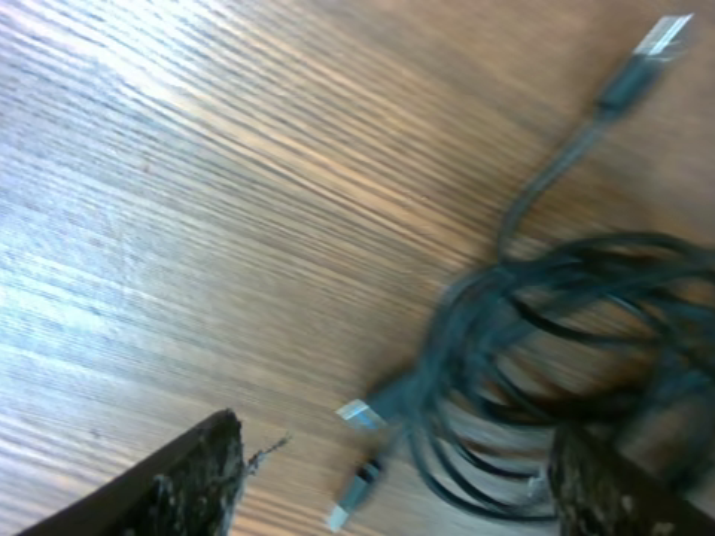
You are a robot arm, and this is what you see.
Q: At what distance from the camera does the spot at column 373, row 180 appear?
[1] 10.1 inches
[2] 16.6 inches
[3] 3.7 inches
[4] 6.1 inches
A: 4
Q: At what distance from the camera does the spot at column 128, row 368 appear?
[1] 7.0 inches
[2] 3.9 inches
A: 1
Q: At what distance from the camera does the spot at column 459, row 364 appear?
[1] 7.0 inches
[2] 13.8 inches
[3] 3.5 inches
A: 1
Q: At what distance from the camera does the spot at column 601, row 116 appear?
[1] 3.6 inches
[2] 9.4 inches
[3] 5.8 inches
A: 3
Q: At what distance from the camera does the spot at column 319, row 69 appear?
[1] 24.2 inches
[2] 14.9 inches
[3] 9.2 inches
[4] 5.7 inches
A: 4
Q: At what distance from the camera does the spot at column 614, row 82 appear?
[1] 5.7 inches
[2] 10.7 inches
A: 1
